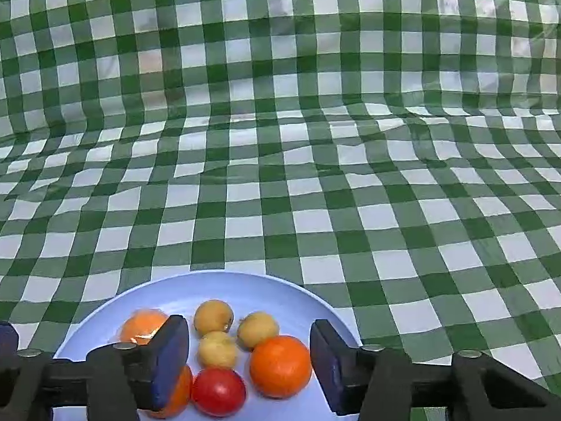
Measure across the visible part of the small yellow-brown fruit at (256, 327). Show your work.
True span: about 2.4 cm
Edges: (239, 338), (273, 318)
Span in pixels = sqrt((273 - 239)^2 + (338 - 318)^2) = 39 px
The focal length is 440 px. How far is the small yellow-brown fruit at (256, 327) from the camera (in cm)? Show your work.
Depth = focal length * true span / span in pixels = 440 * 2.4 / 39 = 27.1 cm
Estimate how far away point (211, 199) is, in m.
0.44
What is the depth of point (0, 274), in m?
0.36
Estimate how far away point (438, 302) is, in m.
0.31
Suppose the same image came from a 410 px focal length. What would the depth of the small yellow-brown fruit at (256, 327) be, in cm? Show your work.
Depth = focal length * true span / span in pixels = 410 * 2.4 / 39 = 25.2 cm
